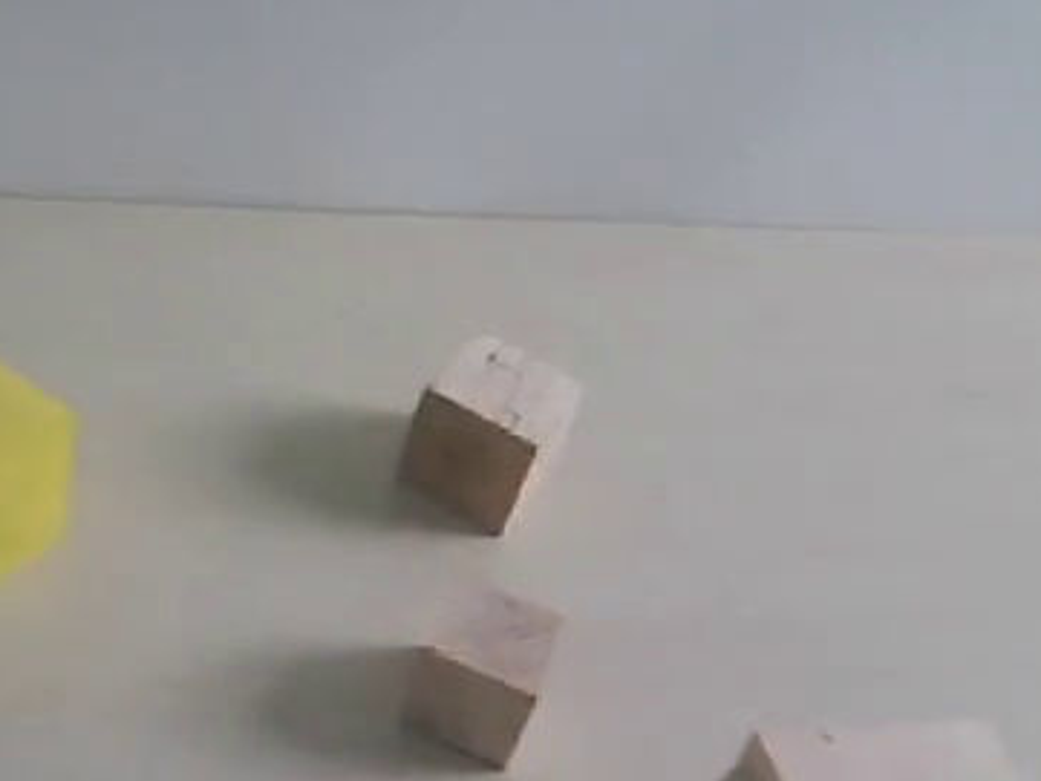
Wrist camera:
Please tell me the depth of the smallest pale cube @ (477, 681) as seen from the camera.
44.4 cm
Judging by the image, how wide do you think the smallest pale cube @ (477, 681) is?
3.7 cm
